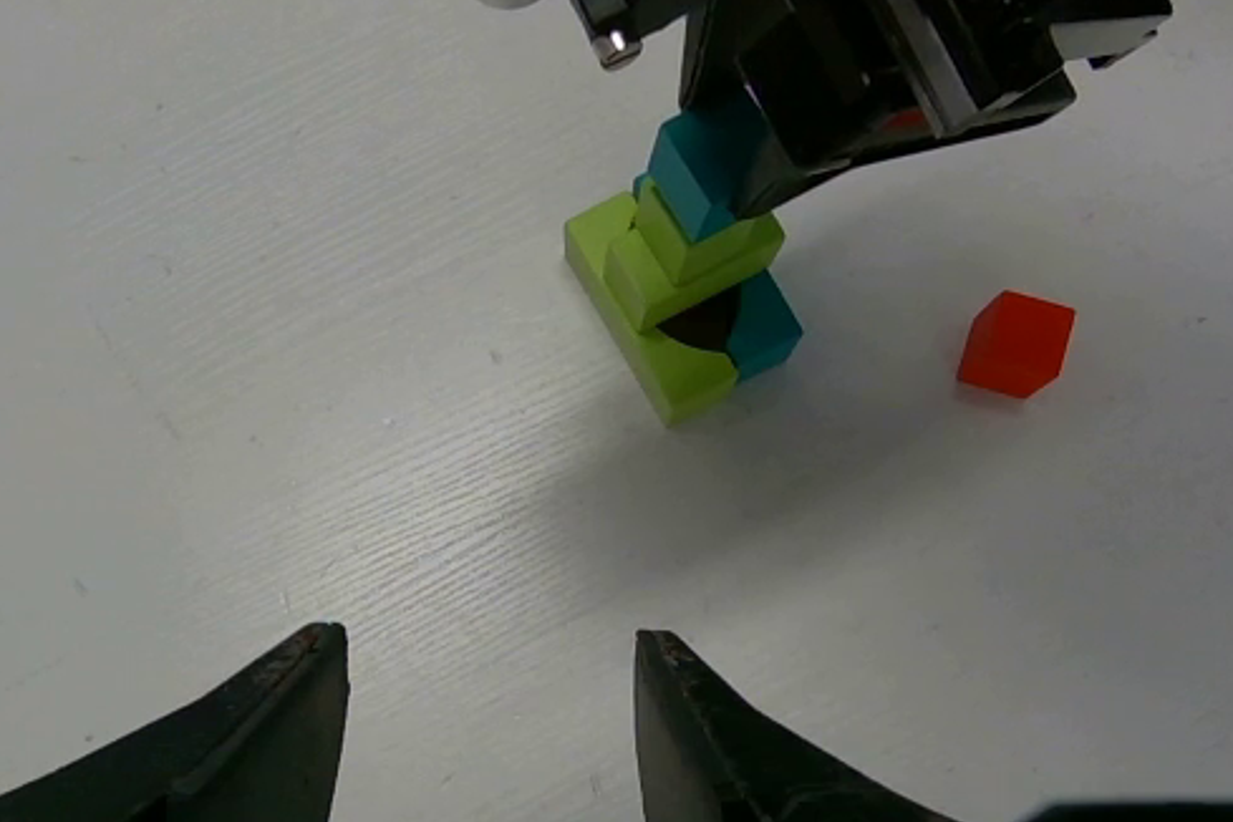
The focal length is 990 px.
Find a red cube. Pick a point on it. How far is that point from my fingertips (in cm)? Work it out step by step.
Where the fingertips would meet: pixel (484, 650), depth: about 14.9 cm
Red cube: pixel (1019, 341), depth: about 32.0 cm
Ahead = object depth - fingertip depth = 32.0 - 14.9 = 17.1 cm
Right of the fingertips: about 16.8 cm
Down from the fingertips: about -8.1 cm
Total distance = sqrt(ahead^2 + right^2 + down^2) = sqrt(17.1^2 + 16.8^2 + (-8.1)^2) = 25.3 cm
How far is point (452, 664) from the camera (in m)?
0.34
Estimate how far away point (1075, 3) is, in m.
0.15
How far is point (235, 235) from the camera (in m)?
0.37
